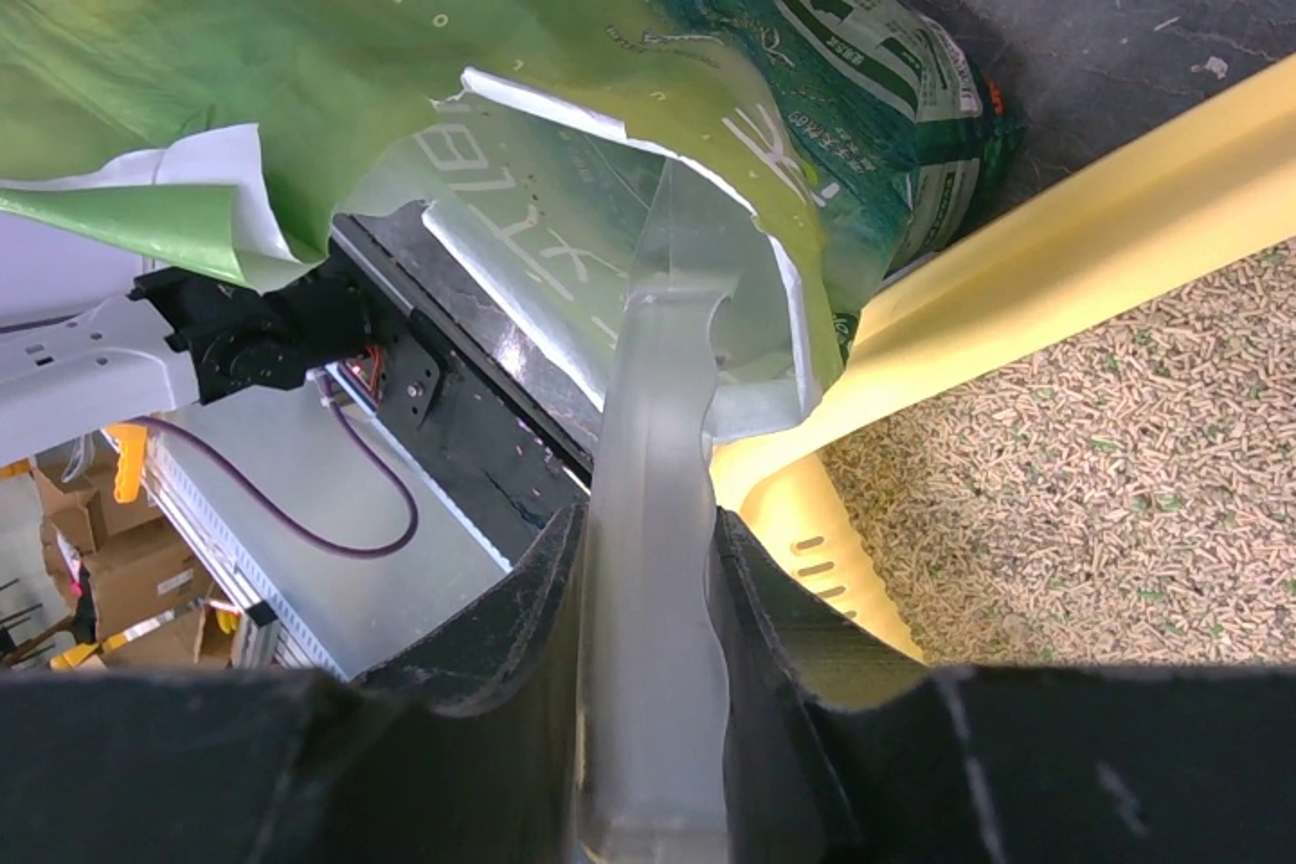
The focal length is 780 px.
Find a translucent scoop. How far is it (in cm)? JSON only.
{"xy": [650, 656], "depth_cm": 11.7}
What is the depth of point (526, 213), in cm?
18.2
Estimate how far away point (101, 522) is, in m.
2.60
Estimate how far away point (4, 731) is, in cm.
3.3
